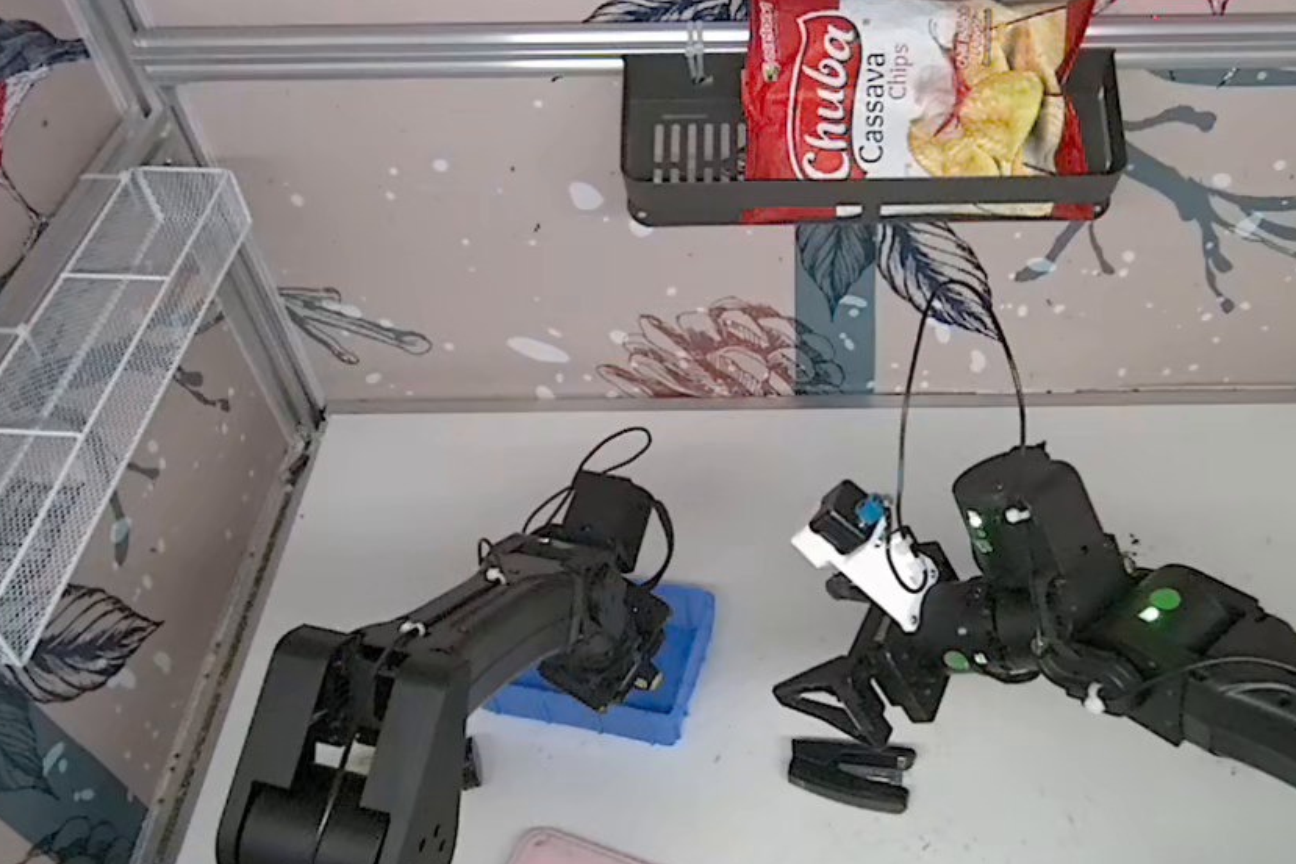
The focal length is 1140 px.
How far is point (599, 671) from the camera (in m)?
0.893
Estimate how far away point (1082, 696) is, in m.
0.593
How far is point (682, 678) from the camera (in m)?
0.956
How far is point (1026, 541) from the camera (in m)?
0.608
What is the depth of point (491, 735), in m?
0.987
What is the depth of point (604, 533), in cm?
81.2
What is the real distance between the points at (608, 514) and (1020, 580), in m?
0.324
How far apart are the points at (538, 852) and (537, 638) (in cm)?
28.7
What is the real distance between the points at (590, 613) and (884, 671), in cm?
20.3
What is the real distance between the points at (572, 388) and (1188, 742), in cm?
85.6
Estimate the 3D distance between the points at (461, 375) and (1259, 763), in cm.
95.6
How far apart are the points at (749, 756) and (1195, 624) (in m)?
0.482
